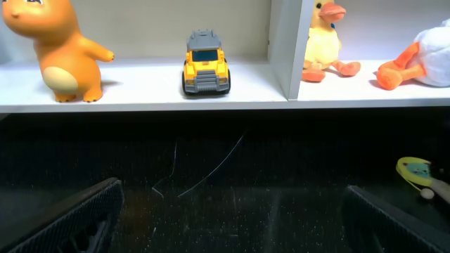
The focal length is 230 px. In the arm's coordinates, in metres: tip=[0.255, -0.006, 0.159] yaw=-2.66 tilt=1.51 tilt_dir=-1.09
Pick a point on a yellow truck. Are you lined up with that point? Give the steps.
Yellow truck: pixel (207, 78)
Going straight down, the gripper lands: below the image
Gap right in the image ≈ -0.031 m
Gap up in the image ≈ 0.207 m
Image right, in the arm's axes = (cos(yaw), sin(yaw)) = (cos(-2.66), sin(-2.66)) = (-0.886, -0.463)
Image up, in the arm's axes = (-sin(yaw), cos(yaw)) = (0.463, -0.886)
Move = gap right · image right + gap up · image up = -0.031 · (-0.886, -0.463) + 0.207 · (0.463, -0.886) = (0.123, -0.169) m
Target = tip + move = (0.255, -0.006) + (0.123, -0.169) = (0.378, -0.175) m
Length of the move = √(0.123² + (-0.169)²) = 0.209 m
Lined up (within 0.02 m)? 0.209 ≥ 0.02, so no
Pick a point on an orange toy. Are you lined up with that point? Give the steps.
Orange toy: pixel (41, 20)
Going straight down, the gripper lands: below the image
Gap right in the image ≈ -0.207 m
Gap up in the image ≈ 0.193 m
Image right, in the arm's axes = (cos(yaw), sin(yaw)) = (cos(-2.66), sin(-2.66)) = (-0.886, -0.463)
Image up, in the arm's axes = (-sin(yaw), cos(yaw)) = (0.463, -0.886)
Move = gap right · image right + gap up · image up = -0.207 · (-0.886, -0.463) + 0.193 · (0.463, -0.886) = (0.273, -0.075) m
Target = tip + move = (0.255, -0.006) + (0.273, -0.075) = (0.528, -0.081) m
Length of the move = √(0.273² + (-0.075)²) = 0.283 m
Lined up (within 0.02 m)? 0.283 ≥ 0.02, so no
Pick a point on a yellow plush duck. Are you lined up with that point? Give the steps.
Yellow plush duck: pixel (324, 42)
Going straight down, the gripper lands: below the image
Gap right in the image ≈ 0.135 m
Gap up in the image ≈ 0.294 m
Image right, in the arm's axes = (cos(yaw), sin(yaw)) = (cos(-2.66), sin(-2.66)) = (-0.886, -0.463)
Image up, in the arm's axes = (-sin(yaw), cos(yaw)) = (0.463, -0.886)
Move = gap right · image right + gap up · image up = 0.135 · (-0.886, -0.463) + 0.294 · (0.463, -0.886) = (0.017, -0.323) m
Target = tip + move = (0.255, -0.006) + (0.017, -0.323) = (0.272, -0.329) m
Length of the move = √(0.017² + (-0.323)²) = 0.323 m
Lined up (within 0.02 m)? 0.323 ≥ 0.02, so no
